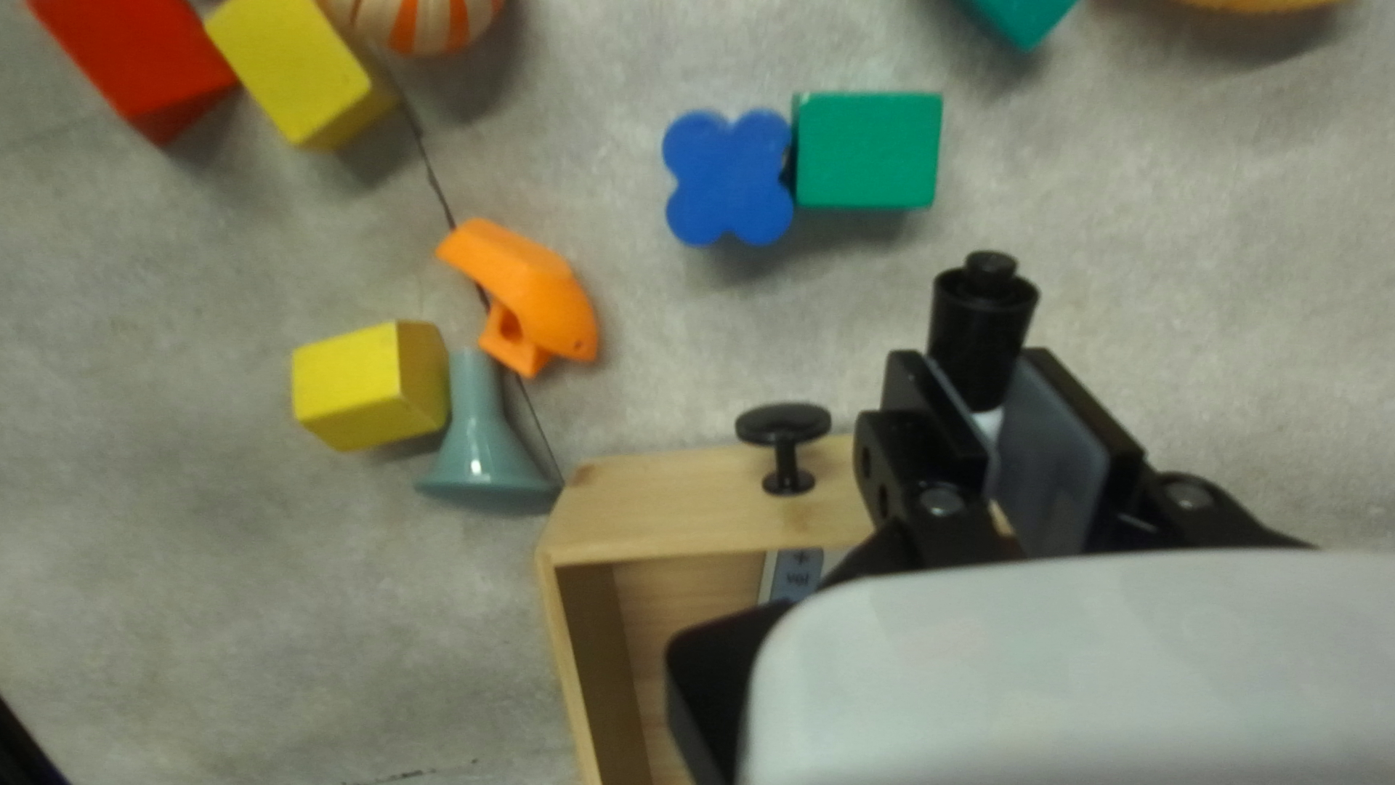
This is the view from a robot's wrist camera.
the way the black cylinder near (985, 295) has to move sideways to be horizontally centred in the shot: left.
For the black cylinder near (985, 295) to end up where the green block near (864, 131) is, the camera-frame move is 0.005 m to the left, 0.057 m up and 0.078 m forward.
